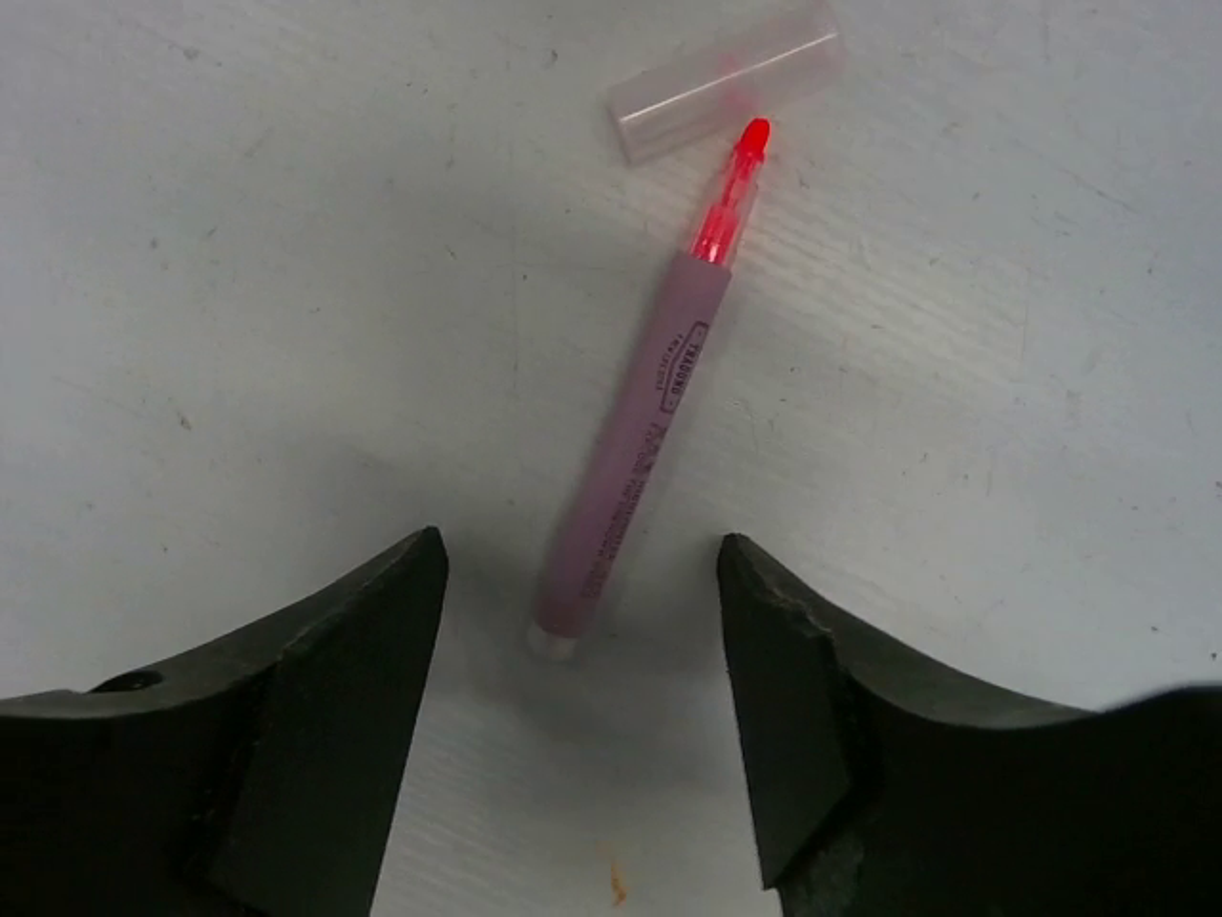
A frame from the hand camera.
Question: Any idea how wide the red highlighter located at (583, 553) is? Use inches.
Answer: roughly 0.4 inches

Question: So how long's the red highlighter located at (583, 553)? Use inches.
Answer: roughly 4.3 inches

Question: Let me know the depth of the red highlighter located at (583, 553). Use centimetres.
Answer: roughly 14.7 centimetres

